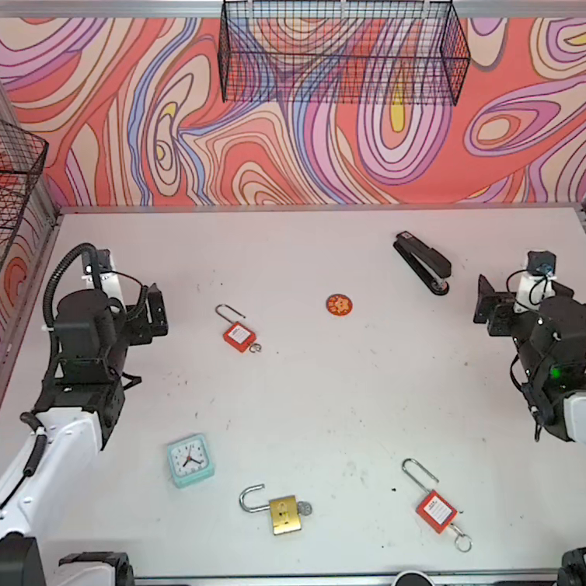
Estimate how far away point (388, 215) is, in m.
1.27
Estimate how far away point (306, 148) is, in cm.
117.1
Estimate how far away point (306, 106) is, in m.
1.10
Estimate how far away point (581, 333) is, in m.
0.68
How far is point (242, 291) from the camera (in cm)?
110.4
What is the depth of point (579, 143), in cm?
117.8
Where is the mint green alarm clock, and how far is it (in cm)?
(191, 463), 85.8 cm
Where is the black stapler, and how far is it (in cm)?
(434, 268), 108.3 cm
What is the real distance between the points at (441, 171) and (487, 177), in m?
0.11
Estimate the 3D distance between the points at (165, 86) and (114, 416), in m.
0.66
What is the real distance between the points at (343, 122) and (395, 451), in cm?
62.5
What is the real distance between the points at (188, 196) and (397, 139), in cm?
46.6
